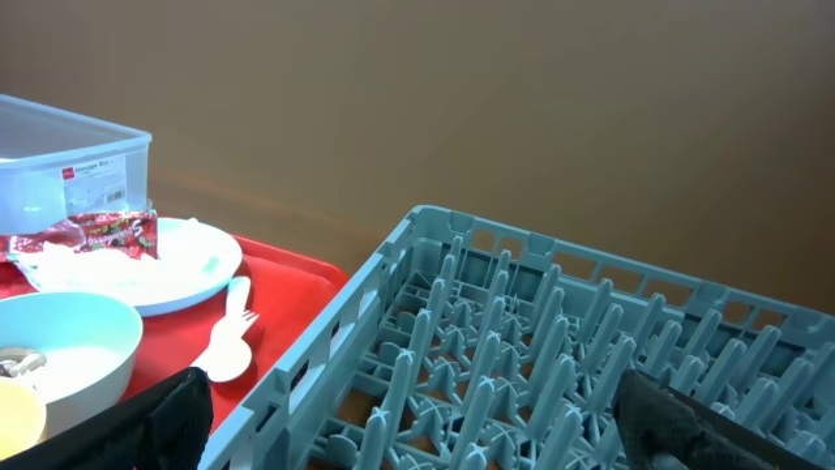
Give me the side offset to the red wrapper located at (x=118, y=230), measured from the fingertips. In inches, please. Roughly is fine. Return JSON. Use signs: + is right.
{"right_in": -11}

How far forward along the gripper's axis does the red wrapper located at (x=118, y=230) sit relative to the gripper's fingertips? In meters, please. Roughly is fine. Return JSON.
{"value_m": 0.30}

